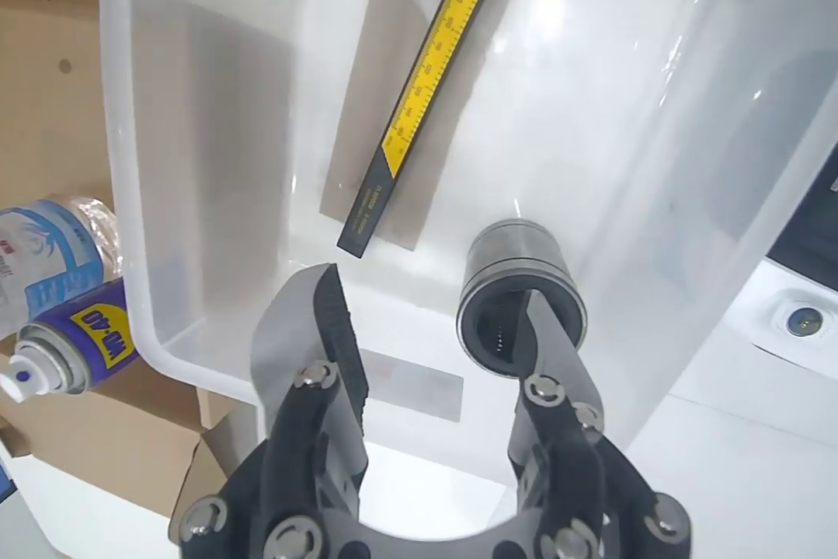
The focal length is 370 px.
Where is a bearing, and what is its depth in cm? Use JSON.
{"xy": [511, 258], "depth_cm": 14.8}
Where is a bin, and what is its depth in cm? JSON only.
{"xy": [117, 102], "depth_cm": 10.7}
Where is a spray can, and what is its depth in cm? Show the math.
Position in the image: (81, 344)
Endpoints: (49, 309), (87, 391)
Apparent size = sqrt((87 - 49)^2 + (391 - 309)^2) = 90 px
Real size: about 4.3 cm
Depth = focal length * real size / apparent size = 370 * 4.3 / 90 = 17.7 cm
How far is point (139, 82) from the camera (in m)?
0.107
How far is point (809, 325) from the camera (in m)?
0.529
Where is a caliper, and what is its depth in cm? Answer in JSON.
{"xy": [440, 48], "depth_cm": 16.2}
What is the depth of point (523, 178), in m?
0.188
